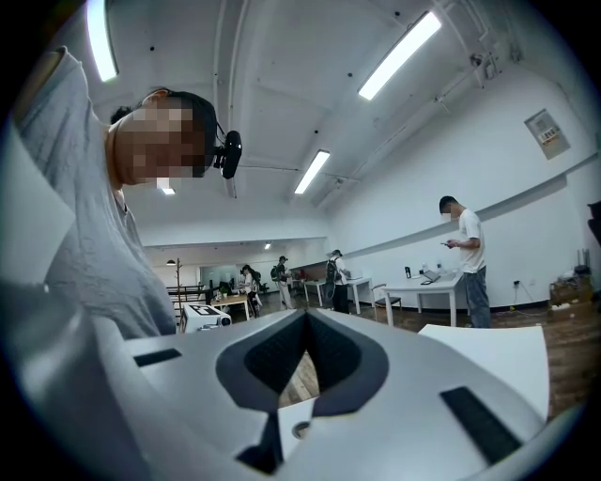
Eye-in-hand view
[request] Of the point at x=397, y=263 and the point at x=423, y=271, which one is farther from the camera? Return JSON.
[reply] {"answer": "point at x=397, y=263"}
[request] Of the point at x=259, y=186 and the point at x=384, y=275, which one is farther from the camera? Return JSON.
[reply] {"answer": "point at x=259, y=186"}
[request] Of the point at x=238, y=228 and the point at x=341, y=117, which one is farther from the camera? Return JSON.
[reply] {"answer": "point at x=238, y=228"}
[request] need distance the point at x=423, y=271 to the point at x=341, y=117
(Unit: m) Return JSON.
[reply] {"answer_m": 2.59}
